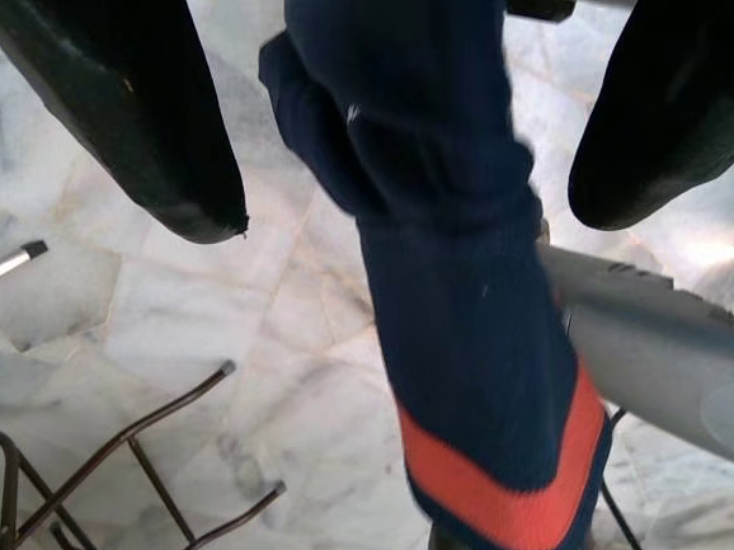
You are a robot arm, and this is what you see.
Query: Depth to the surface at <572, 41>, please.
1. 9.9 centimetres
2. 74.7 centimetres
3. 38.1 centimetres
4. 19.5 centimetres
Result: 2
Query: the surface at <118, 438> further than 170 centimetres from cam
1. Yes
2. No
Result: 2
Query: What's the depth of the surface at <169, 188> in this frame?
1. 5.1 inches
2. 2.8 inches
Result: 2
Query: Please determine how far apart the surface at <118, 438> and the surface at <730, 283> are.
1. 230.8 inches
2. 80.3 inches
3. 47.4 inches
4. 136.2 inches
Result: 3
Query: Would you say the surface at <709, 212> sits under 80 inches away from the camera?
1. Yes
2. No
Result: 1
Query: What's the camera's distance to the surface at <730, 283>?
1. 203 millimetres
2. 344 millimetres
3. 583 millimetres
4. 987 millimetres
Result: 4
